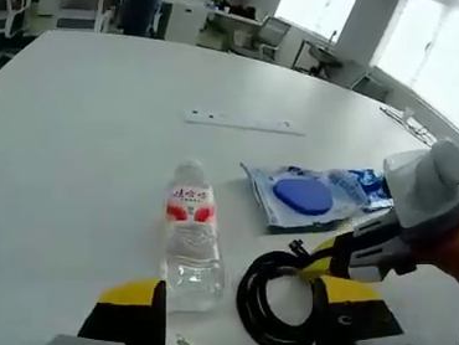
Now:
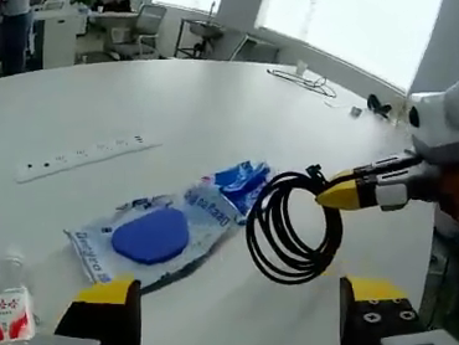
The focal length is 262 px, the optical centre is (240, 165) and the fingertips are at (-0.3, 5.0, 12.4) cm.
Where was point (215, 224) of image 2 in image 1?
[351, 202]
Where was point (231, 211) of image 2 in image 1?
[364, 197]
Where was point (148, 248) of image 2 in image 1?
[303, 201]
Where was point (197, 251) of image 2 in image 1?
[338, 215]
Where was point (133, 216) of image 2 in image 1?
[289, 176]
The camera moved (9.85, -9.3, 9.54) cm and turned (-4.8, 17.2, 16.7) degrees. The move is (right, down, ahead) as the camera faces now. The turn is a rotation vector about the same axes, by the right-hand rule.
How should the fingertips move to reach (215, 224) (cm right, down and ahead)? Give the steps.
Match in image 1: (351, 202)
Lens distortion: small
Without the rotation = (351, 202) rotated by (4.8, -17.2, -16.7) degrees = (269, 158)
Shift in y = 158 - 224 = -66 px
Pixels from centre = 158 - 165 = -7 px
Depth = (focal length * move down - pixels from centre * move ahead) / shift = (262 * (-9.3) - (-7) * 9.54) / (-66) = (-2436.6 - (-66.78)) / (-66) = -2369.82 / (-66) = 35.9 cm
Right of the camera ~ -3.6 cm
Down from the camera ~ 8.1 cm
From the fingertips = (right, down, depth) - fingertips = (-3.6, 8.1, 35.9) - (-0.3, 5.0, 12.4) = (-3.3, 3.1, 23.5) cm
Is that point where the fingertips would close? no
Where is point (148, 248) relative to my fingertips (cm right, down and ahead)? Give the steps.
Match in image 1: (303, 201)
Lens distortion: too large to triangulate
Depth by eye ~ 29.5 cm
Right of the camera ~ -11.4 cm
Down from the camera ~ 10.2 cm
From the fingertips = (right, down, depth) - fingertips = (-11.4, 10.2, 29.5) - (-0.3, 5.0, 12.4) = (-11.1, 5.2, 17.1) cm
Is that point where the fingertips would close? no
